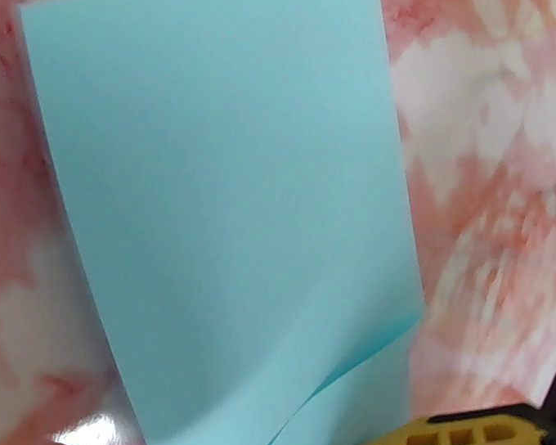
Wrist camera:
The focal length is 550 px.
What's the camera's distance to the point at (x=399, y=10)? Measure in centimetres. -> 14.2 centimetres
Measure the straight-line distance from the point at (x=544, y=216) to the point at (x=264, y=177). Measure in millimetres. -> 243 millimetres
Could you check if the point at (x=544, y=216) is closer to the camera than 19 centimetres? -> no
